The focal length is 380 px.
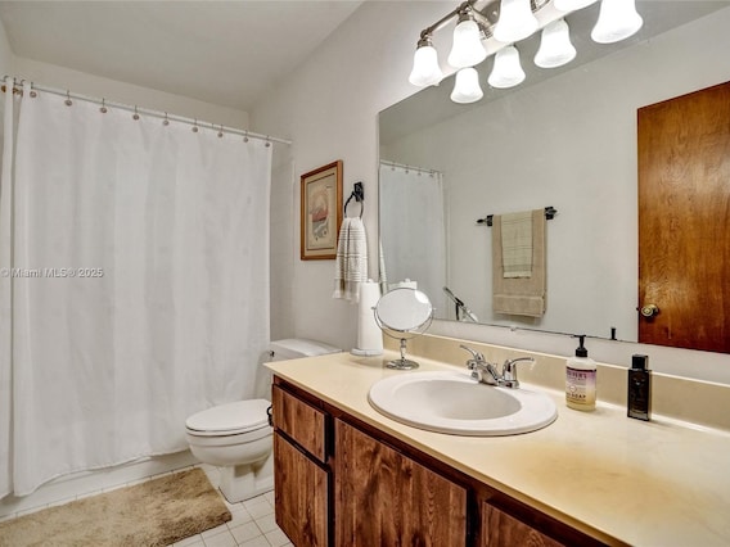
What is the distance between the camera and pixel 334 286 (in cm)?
196

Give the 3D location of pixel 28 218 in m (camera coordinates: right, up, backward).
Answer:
(-1.55, 0.25, -1.66)

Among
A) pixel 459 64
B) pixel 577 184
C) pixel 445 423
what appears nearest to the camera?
pixel 445 423

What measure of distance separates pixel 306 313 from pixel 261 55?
5.16 ft

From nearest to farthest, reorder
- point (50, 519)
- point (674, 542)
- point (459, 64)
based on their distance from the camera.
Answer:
point (674, 542) < point (459, 64) < point (50, 519)

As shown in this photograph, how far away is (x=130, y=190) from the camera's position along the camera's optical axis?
1.92 metres

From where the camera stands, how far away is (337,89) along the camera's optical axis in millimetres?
1995

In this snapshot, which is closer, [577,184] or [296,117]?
[577,184]

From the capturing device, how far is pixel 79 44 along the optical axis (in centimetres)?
206

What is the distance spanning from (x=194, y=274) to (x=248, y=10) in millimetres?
1382

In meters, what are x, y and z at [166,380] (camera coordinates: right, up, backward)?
(-1.09, -0.59, -2.02)

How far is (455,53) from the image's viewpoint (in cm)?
128

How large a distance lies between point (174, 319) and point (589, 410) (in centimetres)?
194

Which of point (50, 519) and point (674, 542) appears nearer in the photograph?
point (674, 542)

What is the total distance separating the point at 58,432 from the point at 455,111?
230cm

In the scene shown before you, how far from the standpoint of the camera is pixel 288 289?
2480 mm

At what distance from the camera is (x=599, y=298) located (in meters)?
1.05

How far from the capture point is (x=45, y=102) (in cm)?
168

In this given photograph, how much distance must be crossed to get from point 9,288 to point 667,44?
8.05 feet

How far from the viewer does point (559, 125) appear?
1.14 m

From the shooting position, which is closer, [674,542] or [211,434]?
[674,542]

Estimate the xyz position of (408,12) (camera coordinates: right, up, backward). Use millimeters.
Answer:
(175, 1083, -1564)

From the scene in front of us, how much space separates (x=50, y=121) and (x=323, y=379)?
177cm
